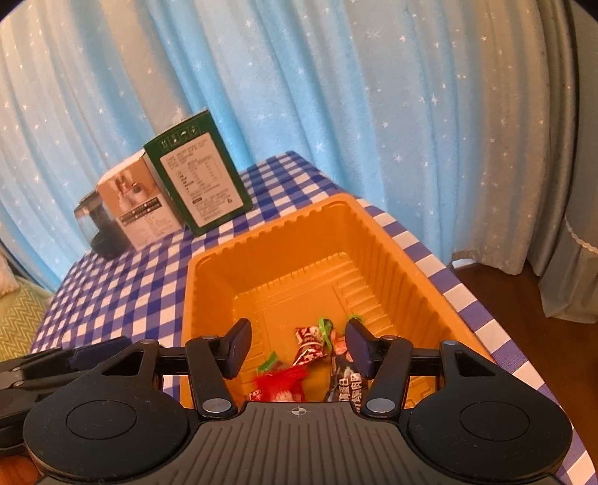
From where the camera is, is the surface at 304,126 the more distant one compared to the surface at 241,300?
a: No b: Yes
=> b
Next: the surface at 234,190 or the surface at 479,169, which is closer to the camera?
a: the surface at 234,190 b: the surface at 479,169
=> a
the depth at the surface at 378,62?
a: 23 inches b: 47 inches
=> a
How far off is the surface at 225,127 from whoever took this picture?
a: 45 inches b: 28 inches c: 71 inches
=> b
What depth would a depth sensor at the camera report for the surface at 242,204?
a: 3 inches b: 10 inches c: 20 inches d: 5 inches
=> c
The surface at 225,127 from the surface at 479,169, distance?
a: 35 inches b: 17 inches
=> a
